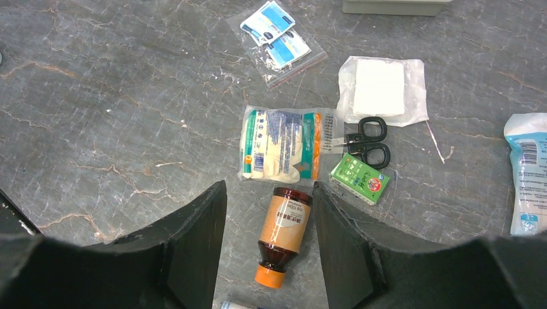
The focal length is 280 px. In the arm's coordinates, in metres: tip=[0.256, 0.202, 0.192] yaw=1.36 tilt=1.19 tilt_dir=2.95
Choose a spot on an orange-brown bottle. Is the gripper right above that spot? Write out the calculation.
Orange-brown bottle: pixel (280, 241)
Where the gripper would land: (278, 213)
Error right in the image ≈ 0.002 m
Error up in the image ≈ -0.027 m
Image right, in the arm's axes = (cos(yaw), sin(yaw)) = (cos(1.36), sin(1.36)) = (0.209, 0.978)
Image up, in the arm's axes = (-sin(yaw), cos(yaw)) = (-0.978, 0.209)
Move = error right × image right + error up × image up = 0.002 × (0.209, 0.978) + (-0.027) × (-0.978, 0.209) = (0.027, -0.004) m
New position = tip + move = (0.256, 0.202) + (0.027, -0.004) = (0.283, 0.198) m
Distance to move = √(0.027² + (-0.004)²) = 0.027 m
Lined up (within 0.02 m)? 0.027 ≥ 0.02, so no
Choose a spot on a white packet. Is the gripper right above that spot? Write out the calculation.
White packet: pixel (415, 115)
Where the gripper would land: (278, 213)
Error right in the image ≈ 0.170 m
Error up in the image ≈ 0.121 m
Image right, in the arm's axes = (cos(yaw), sin(yaw)) = (cos(1.36), sin(1.36)) = (0.209, 0.978)
Image up, in the arm's axes = (-sin(yaw), cos(yaw)) = (-0.978, 0.209)
Move = error right × image right + error up × image up = 0.170 × (0.209, 0.978) + 0.121 × (-0.978, 0.209) = (-0.083, 0.192) m
New position = tip + move = (0.256, 0.202) + (-0.083, 0.192) = (0.173, 0.394) m
Distance to move = √((-0.083)² + 0.192²) = 0.209 m
Lined up (within 0.02 m)? 0.209 ≥ 0.02, so no
